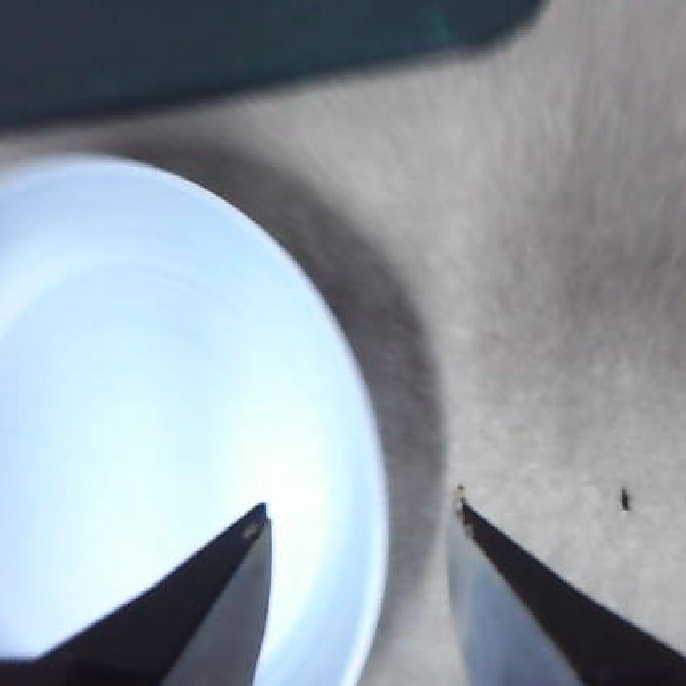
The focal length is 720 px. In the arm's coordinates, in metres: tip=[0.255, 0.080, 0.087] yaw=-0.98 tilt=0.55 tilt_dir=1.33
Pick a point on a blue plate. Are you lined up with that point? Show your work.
Blue plate: pixel (77, 465)
Spot straight below the gripper: (473, 499)
Offset right in the image ≈ -0.135 m
Offset up in the image ≈ 0.004 m
Image right, in the arm's axes = (cos(yaw), sin(yaw)) = (cos(-0.98), sin(-0.98)) = (0.557, -0.830)
Image up, in the arm's axes = (-sin(yaw), cos(yaw)) = (0.830, 0.557)
Move = offset right × image right + offset up × image up = -0.135 × (0.557, -0.830) + 0.004 × (0.830, 0.557) = (-0.072, 0.114) m
Goal = tip + move = (0.255, 0.080) + (-0.072, 0.114) = (0.183, 0.194) m
Distance to move = √((-0.072)² + 0.114²) = 0.135 m
Lined up (within 0.02 m)? 0.135 ≥ 0.02, so no
